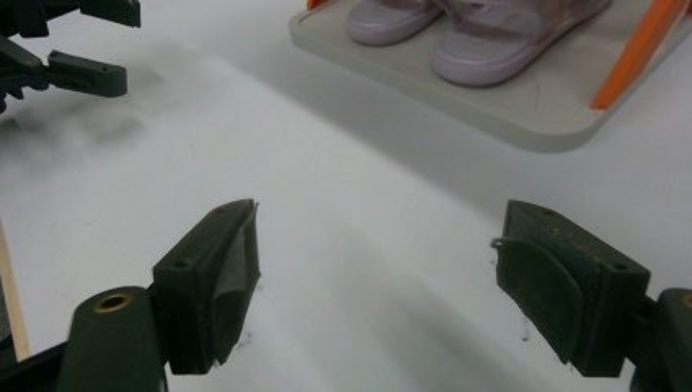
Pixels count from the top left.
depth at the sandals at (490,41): 0.211 meters.
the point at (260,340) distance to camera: 0.145 meters.
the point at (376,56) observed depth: 0.243 meters.
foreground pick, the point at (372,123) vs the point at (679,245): The point at (679,245).
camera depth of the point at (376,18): 0.246 meters.
